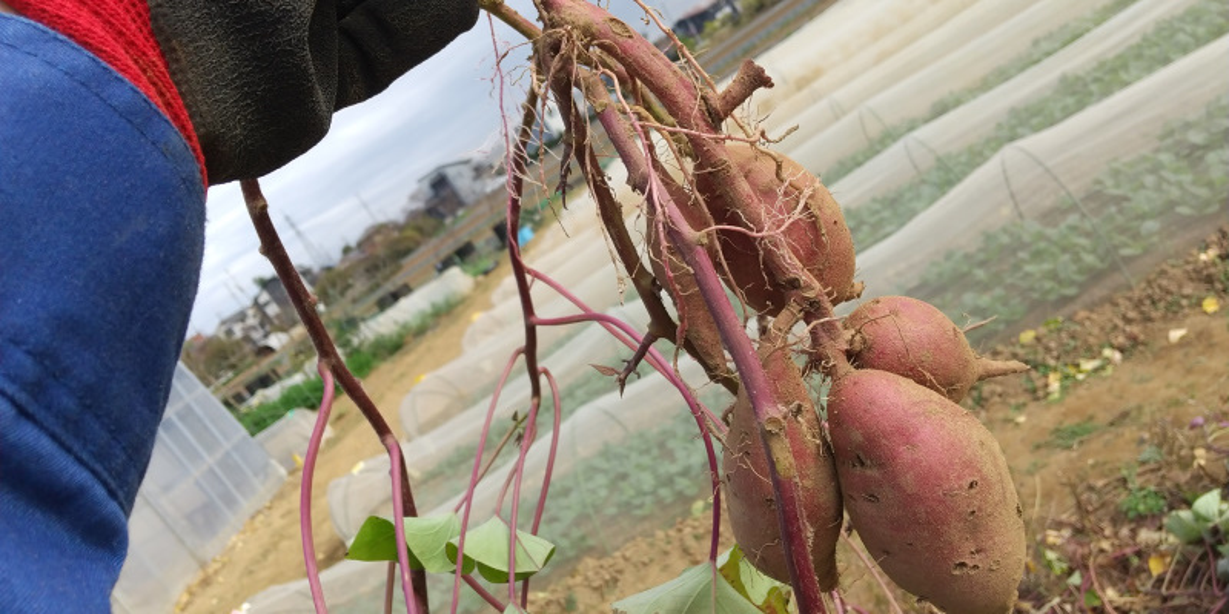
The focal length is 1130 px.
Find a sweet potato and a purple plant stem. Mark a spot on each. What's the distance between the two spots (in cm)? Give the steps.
Sweet potato: at (759, 485), depth ≈ 58.2 cm
Purple plant stem: at (692, 406), depth ≈ 59.5 cm
Difference in the image plane ≈ 5.2 cm
Depth difference = 59.5 - 58.2 = 1.3 cm
Total distance = √(difference in the image plane² + depth difference²) = √(5.2² + 1.3²) = 5.4 cm
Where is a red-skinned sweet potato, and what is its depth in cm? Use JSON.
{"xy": [919, 346], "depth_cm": 61.5}
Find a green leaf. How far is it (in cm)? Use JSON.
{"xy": [417, 541], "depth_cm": 72.8}
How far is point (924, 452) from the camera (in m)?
0.576
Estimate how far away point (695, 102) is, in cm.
56.8
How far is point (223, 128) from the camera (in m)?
0.535
